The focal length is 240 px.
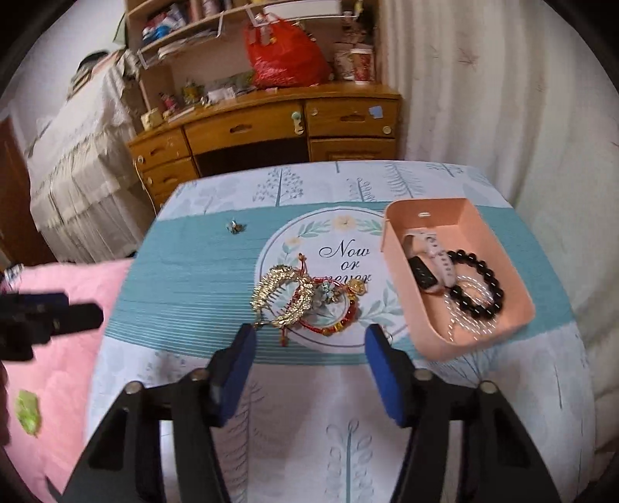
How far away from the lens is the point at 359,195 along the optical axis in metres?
0.346

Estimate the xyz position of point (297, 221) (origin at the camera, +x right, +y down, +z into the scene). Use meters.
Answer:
(-0.017, -0.061, 0.320)

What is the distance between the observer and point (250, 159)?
88.0 centimetres

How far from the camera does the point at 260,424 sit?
16.6 centimetres

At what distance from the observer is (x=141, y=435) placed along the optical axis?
4.5 cm

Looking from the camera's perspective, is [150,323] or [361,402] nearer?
[361,402]

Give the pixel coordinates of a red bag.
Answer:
(286,58)

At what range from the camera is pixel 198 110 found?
775 mm

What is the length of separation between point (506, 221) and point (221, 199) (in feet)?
1.609

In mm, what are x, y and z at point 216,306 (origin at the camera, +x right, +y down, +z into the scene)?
(-104, 44, 247)

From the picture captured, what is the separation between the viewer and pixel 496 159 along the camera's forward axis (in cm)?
33.9

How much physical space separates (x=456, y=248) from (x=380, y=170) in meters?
0.206

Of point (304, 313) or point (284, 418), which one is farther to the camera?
point (304, 313)

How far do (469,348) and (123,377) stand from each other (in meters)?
0.365

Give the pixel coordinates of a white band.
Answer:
(433,252)

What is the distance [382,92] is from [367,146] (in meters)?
0.225

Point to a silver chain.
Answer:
[476, 326]

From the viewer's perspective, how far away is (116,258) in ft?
3.889

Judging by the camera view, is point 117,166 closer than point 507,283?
No

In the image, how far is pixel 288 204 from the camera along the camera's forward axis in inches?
13.64
